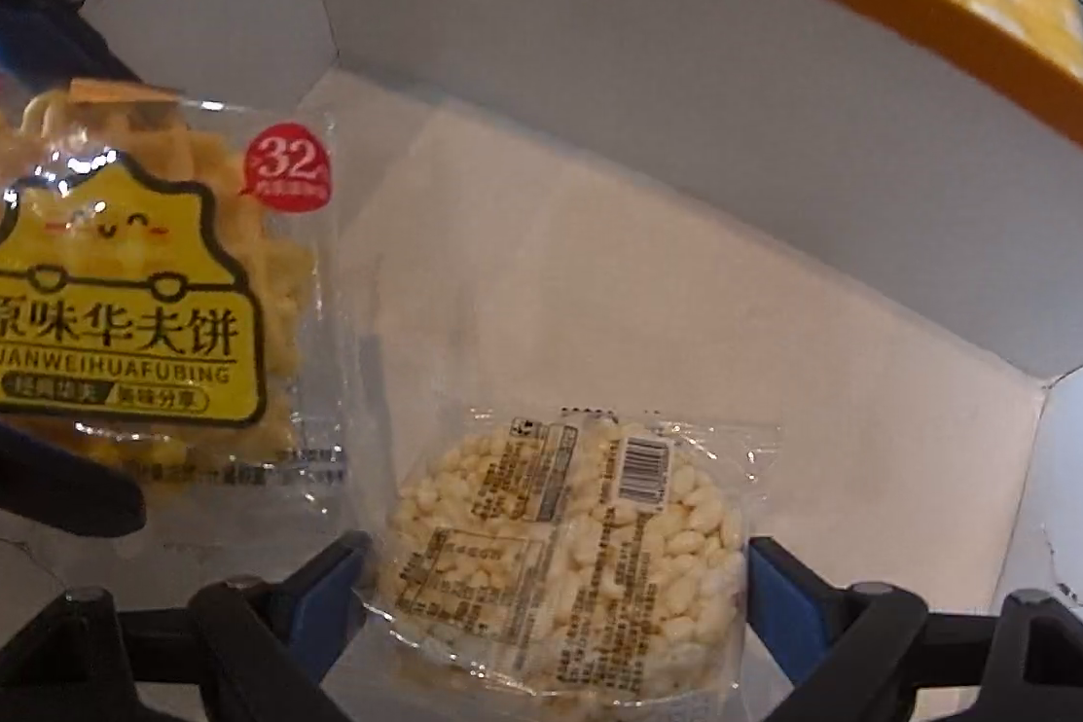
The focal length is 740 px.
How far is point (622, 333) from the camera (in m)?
0.22
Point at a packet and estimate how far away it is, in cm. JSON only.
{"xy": [558, 560], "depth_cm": 12.6}
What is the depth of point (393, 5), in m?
0.20
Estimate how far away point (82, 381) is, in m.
0.10
